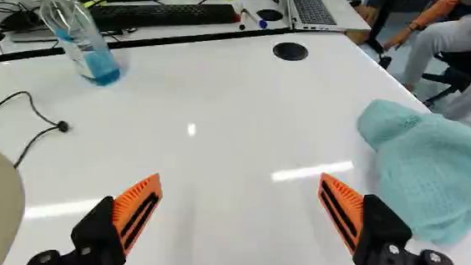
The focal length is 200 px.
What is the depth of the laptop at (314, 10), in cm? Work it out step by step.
True span ≈ 21.6 cm
Opposite edges: (290, 10), (357, 12)
Span in pixels = √((357 - 290)² + (12 - 10)²) = 67 px
Depth = focal length · true span / span in pixels = 200 · 21.6 / 67 = 64.5 cm
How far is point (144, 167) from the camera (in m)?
0.294
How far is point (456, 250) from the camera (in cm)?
22.5
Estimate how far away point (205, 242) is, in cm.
23.2
